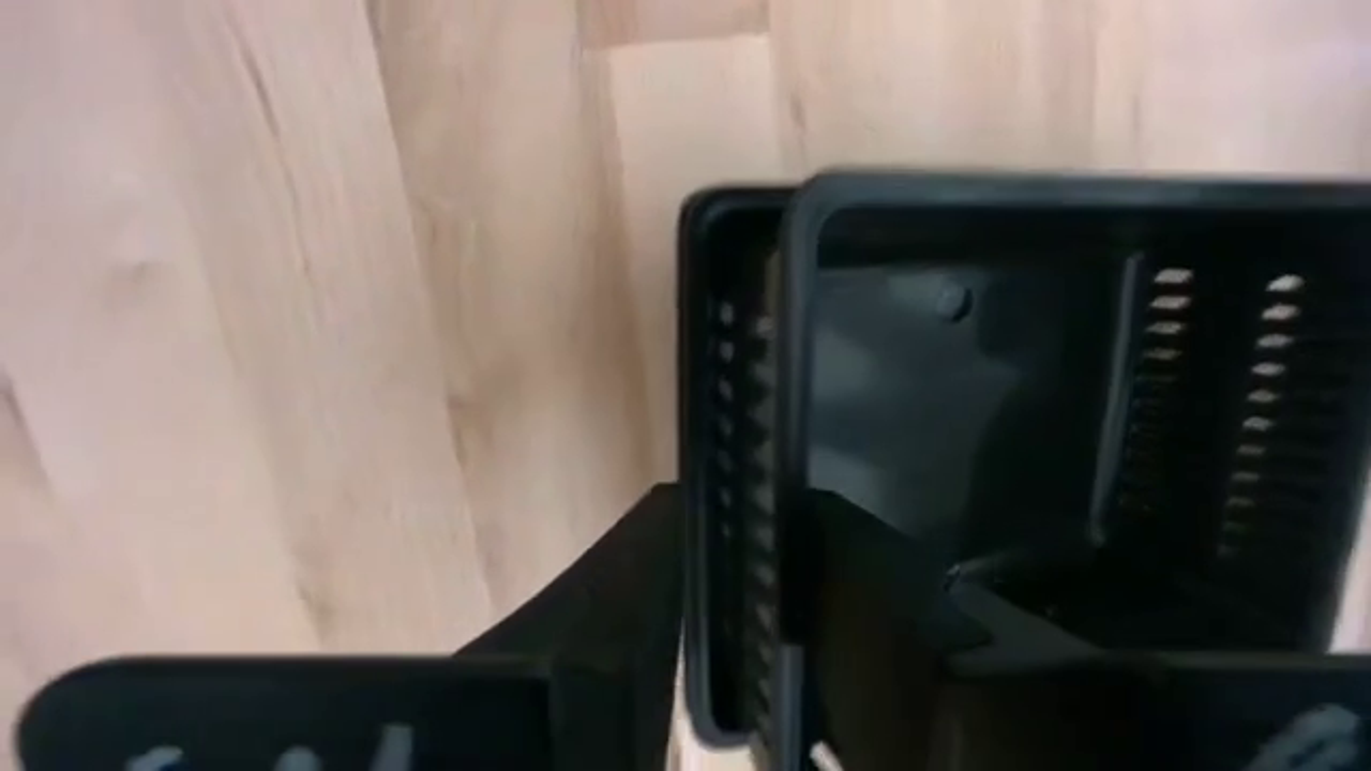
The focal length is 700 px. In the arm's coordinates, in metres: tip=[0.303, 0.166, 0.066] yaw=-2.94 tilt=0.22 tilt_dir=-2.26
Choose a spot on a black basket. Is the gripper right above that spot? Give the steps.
Black basket: pixel (1035, 356)
Spot straight below the gripper: (750, 506)
Error right in the picture ≈ 0.095 m
Error up in the picture ≈ 0.010 m
Picture right, in the arm's axes = (cos(yaw), sin(yaw)) = (cos(-2.94), sin(-2.94)) = (-0.980, -0.200)
Picture up, in the arm's axes = (-sin(yaw), cos(yaw)) = (0.200, -0.980)
Move = error right × picture right + error up × picture up = 0.095 × (-0.980, -0.200) + 0.010 × (0.200, -0.980) = (-0.091, -0.029) m
Goal = tip + move = (0.303, 0.166) + (-0.091, -0.029) = (0.212, 0.137) m
Distance to move = √((-0.091)² + (-0.029)²) = 0.096 m
Lined up (within 0.02 m)? 0.096 ≥ 0.02, so no
